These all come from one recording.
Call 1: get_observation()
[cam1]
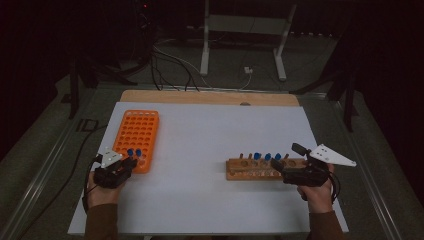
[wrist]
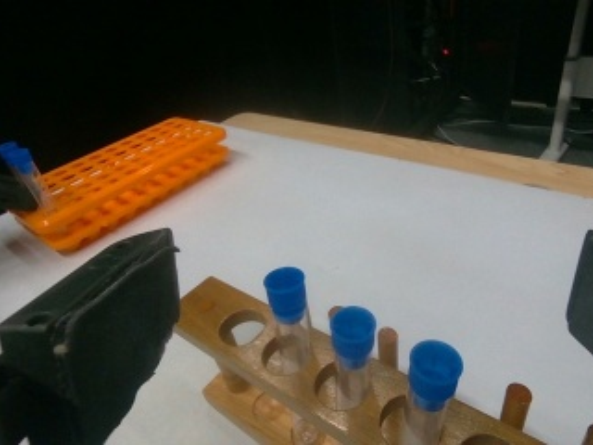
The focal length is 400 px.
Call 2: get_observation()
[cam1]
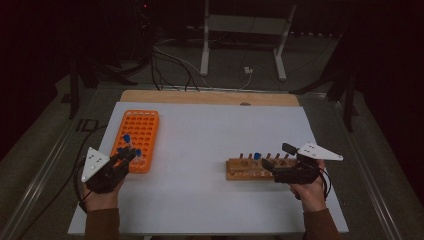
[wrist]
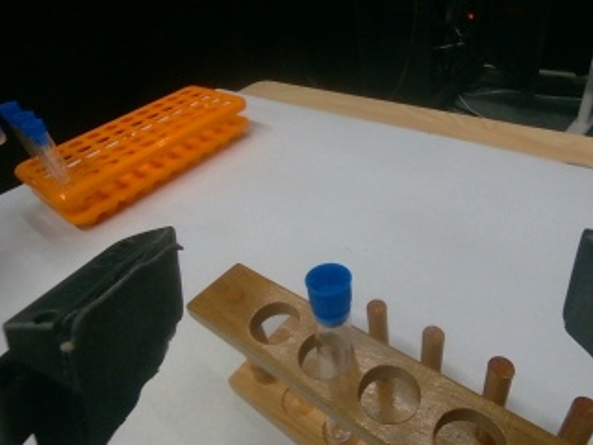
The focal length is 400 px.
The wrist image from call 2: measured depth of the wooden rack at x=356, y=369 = 15.4 centimetres
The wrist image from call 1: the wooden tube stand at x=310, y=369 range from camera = 17.0 centimetres
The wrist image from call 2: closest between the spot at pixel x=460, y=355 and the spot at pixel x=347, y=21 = the spot at pixel x=460, y=355
